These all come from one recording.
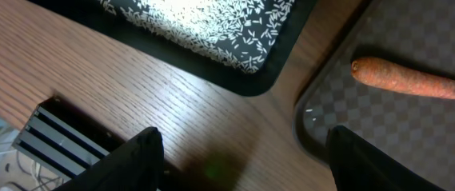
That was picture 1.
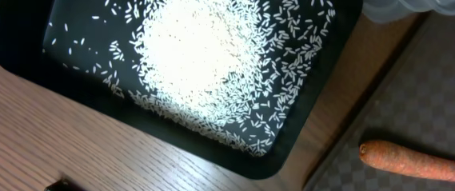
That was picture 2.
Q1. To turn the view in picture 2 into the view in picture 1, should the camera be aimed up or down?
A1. down

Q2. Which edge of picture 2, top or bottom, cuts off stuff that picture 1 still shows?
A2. bottom

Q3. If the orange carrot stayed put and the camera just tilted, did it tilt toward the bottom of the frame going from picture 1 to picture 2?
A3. no

